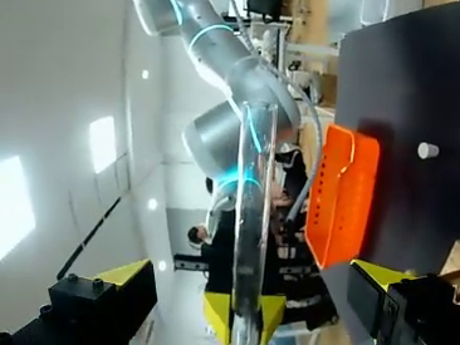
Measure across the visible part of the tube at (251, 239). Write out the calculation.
Real span ~ 1.9 cm
Edges: (235, 238), (267, 240)
Apparent span = sqrt((267 - 235)**2 + (240 - 238)**2) = 32 px
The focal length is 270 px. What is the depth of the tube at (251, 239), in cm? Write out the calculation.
Distance from the camera = focal length * real span / apparent span = 270 * 1.9 / 32 = 16.0 cm
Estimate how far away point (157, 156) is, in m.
5.196
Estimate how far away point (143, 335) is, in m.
3.681
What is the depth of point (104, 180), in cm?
303.0
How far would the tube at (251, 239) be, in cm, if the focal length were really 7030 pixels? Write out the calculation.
Distance from the camera = focal length * real span / apparent span = 7030 * 1.9 / 32 = 417.4 cm
